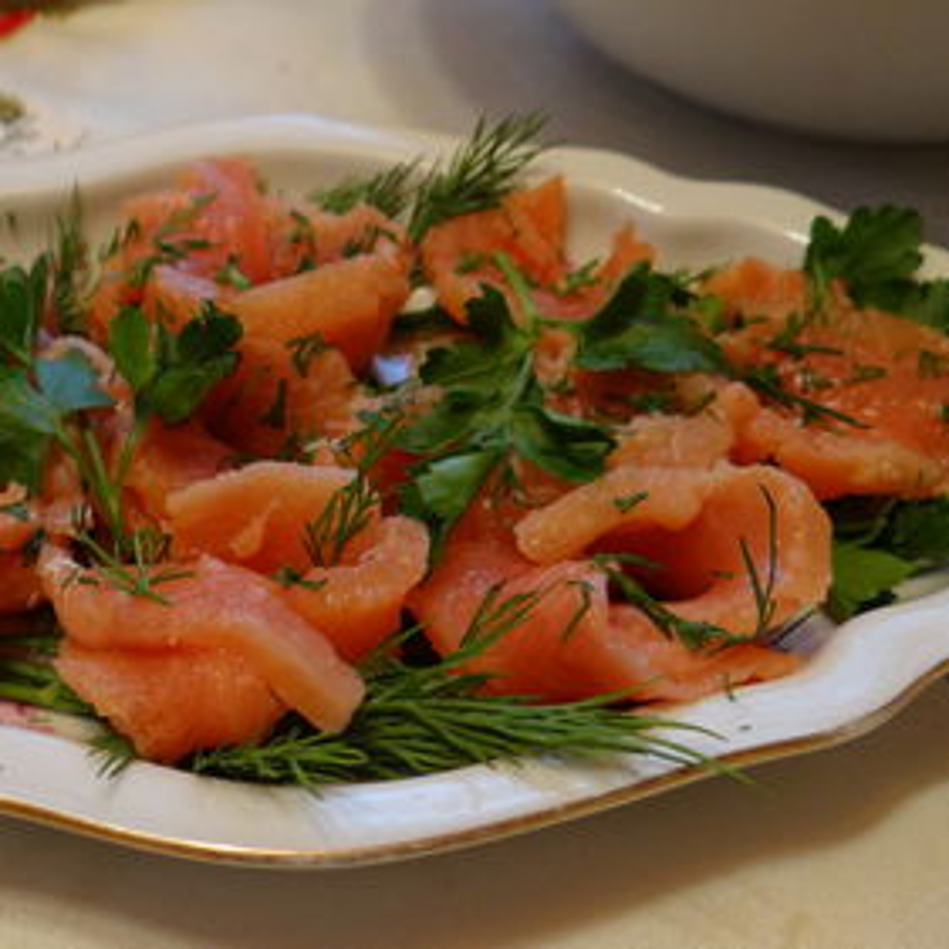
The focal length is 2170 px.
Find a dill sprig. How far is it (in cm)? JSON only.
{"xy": [444, 724], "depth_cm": 35.6}
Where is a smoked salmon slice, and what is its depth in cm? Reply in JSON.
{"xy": [569, 629], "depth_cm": 35.8}
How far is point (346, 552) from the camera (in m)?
0.380
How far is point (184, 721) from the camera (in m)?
0.355
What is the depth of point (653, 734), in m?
0.348
